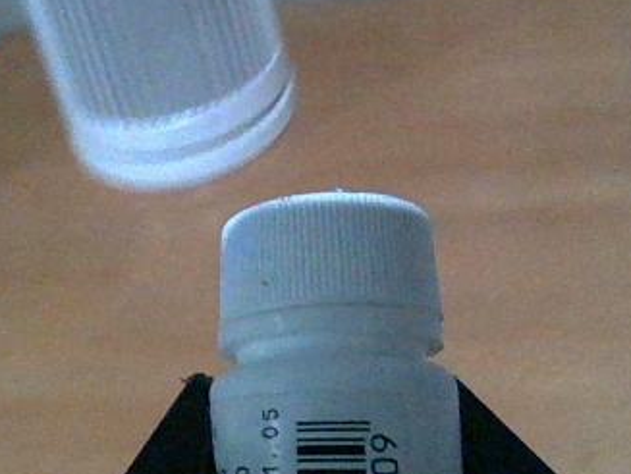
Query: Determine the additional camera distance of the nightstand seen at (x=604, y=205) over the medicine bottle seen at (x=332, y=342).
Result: 24.4 cm.
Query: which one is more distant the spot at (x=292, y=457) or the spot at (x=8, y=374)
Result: The spot at (x=8, y=374).
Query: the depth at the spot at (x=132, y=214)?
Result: 37.1 cm.
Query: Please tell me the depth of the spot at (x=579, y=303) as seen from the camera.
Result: 28.7 cm.
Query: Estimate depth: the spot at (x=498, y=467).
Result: 7.9 cm.
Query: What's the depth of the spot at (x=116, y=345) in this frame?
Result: 31.3 cm.
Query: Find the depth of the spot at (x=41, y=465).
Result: 27.6 cm.
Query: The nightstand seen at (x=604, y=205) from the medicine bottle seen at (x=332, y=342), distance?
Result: 27.2 cm.
